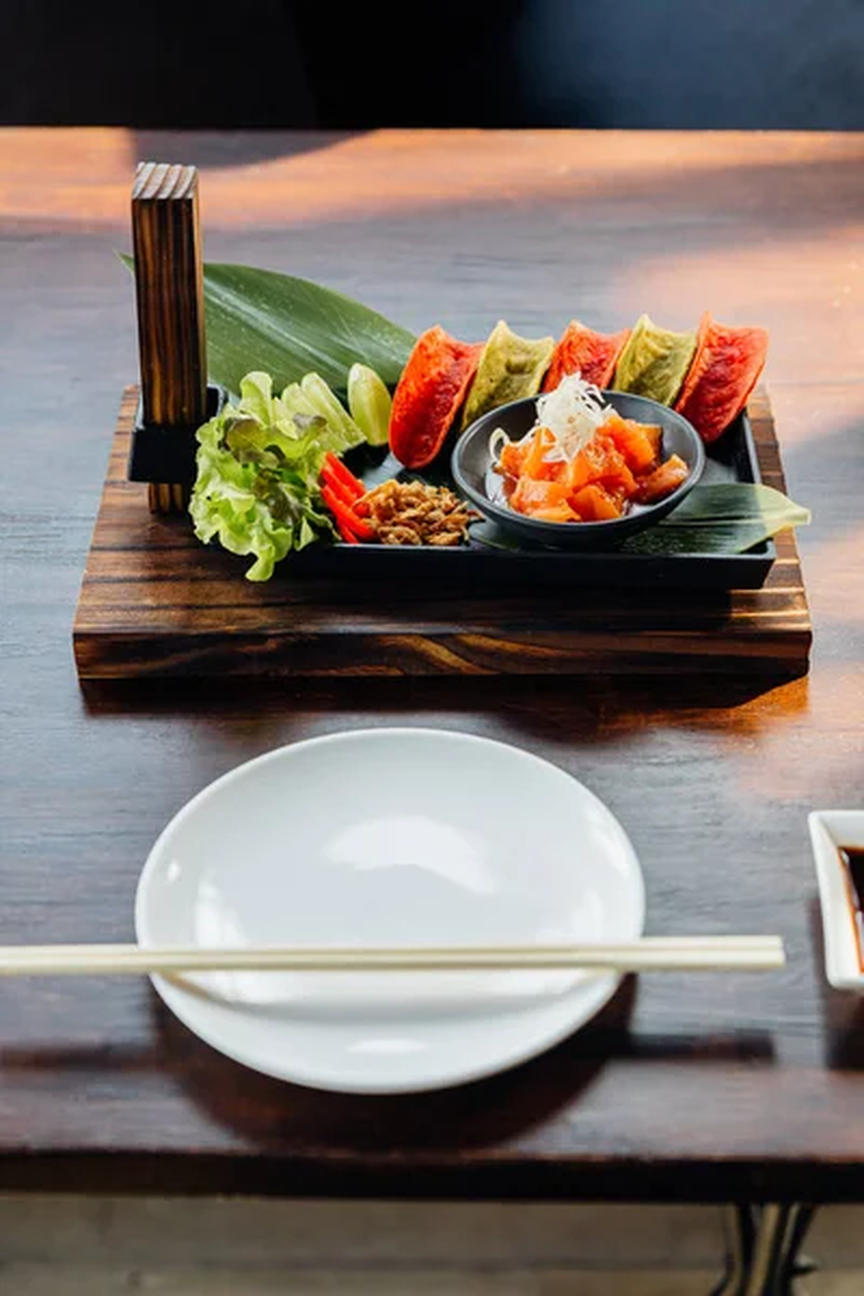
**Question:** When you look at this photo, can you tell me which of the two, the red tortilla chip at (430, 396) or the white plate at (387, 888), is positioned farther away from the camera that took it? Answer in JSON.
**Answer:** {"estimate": "red tortilla chip"}

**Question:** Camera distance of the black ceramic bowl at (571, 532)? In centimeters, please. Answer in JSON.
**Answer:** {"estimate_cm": 82.0}

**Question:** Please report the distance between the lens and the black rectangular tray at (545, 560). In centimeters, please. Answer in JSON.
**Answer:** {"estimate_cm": 83.3}

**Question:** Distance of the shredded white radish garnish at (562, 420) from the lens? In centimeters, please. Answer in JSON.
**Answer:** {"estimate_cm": 84.2}

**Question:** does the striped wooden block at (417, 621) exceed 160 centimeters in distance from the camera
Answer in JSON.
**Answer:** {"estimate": false}

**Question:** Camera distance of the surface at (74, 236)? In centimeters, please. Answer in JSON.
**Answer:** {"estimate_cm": 109.8}

